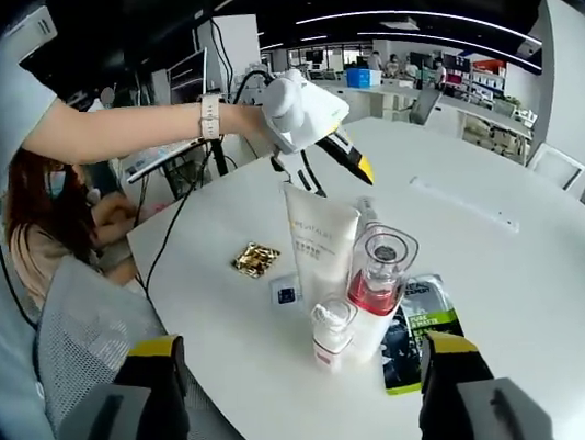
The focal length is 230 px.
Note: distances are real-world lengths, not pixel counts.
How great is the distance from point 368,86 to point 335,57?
9.564 feet

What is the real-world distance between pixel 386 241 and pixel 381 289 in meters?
0.034

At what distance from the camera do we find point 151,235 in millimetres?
460

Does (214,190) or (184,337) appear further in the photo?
(214,190)

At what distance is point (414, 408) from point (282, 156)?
31.7 cm

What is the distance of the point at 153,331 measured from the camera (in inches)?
10.53

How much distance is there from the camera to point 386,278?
0.135m

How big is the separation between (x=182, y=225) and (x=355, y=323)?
1.414 ft

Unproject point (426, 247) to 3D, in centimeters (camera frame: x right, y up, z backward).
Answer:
(22.3, -4.3, -33.7)

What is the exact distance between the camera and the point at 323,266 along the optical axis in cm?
16.7

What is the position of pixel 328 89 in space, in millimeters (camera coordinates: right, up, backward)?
(409, 1589, -2464)

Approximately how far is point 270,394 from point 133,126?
0.345 meters

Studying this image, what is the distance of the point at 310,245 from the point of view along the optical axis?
0.557 feet

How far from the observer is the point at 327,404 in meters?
0.182

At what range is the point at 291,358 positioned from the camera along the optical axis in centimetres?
23.1

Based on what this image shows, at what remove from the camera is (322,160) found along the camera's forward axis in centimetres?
64.3

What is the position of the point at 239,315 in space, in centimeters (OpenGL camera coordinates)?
(-7.3, -12.7, -28.6)

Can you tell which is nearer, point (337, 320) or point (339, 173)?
point (337, 320)

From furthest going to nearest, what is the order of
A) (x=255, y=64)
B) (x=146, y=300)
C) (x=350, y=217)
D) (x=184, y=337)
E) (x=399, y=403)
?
1. (x=255, y=64)
2. (x=146, y=300)
3. (x=184, y=337)
4. (x=399, y=403)
5. (x=350, y=217)

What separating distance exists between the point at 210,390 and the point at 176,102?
2.670 ft

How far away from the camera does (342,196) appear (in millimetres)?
484

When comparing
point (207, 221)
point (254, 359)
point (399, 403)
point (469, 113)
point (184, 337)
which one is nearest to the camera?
point (399, 403)

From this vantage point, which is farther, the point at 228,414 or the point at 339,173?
the point at 339,173
